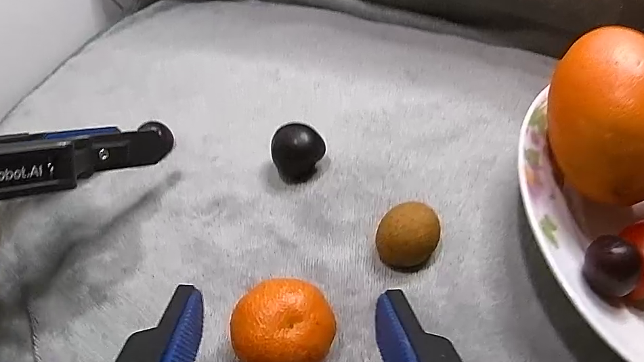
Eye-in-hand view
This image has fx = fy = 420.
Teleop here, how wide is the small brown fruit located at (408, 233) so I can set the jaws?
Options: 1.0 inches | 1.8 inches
1.0 inches
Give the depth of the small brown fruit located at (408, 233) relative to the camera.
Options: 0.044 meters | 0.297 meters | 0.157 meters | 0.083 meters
0.157 meters
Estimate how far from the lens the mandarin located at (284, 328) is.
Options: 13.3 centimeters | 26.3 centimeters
13.3 centimeters
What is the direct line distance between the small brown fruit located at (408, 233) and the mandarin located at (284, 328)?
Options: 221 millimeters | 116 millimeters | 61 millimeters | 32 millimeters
61 millimeters
